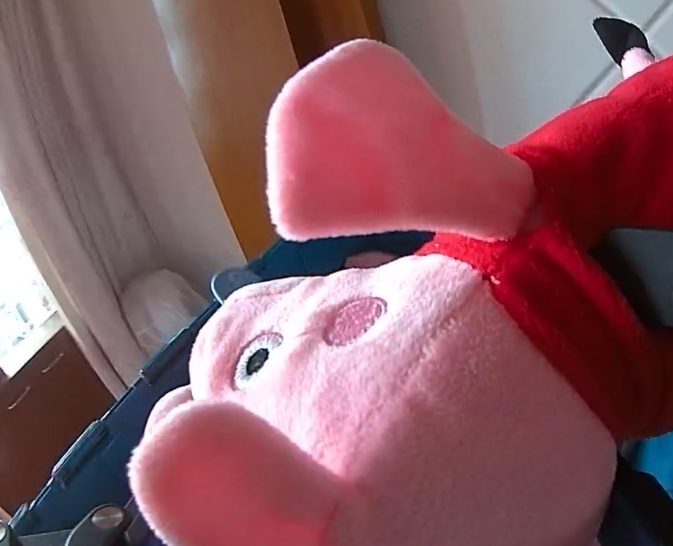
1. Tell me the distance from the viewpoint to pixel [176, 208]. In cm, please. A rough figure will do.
About 133 centimetres
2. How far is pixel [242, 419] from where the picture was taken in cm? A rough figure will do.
About 7 centimetres
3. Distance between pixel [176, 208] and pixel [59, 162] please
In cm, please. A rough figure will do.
About 41 centimetres
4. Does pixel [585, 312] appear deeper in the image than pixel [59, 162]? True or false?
False
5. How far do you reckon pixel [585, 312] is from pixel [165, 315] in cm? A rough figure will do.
About 127 centimetres
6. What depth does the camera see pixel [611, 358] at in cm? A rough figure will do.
About 7 centimetres
